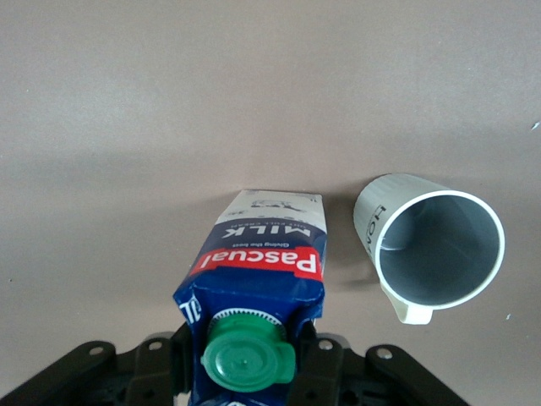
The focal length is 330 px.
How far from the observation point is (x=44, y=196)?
1.043 feet

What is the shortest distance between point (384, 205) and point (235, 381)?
15.1 cm

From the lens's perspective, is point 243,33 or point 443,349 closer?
point 243,33

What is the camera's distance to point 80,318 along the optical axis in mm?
349

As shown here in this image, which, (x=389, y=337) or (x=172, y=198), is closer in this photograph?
(x=172, y=198)

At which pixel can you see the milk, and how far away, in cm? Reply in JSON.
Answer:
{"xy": [258, 263], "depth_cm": 14.1}

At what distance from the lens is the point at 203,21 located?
0.893ft

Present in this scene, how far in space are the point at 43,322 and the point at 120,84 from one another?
26.9 cm

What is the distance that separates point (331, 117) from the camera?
28.5 centimetres

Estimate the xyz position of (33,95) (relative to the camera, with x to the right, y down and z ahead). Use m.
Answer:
(-0.218, -0.101, 0.295)

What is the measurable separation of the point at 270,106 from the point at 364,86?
0.082m

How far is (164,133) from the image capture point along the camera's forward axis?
0.972 ft

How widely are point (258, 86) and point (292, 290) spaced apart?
8.16 inches

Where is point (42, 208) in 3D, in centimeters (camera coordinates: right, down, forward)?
(-22.8, 0.2, 32.1)

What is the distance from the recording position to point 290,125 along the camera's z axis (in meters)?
0.288

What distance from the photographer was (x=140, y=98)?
0.290m

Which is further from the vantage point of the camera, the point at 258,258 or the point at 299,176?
the point at 299,176

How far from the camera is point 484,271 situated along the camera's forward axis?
21.5cm
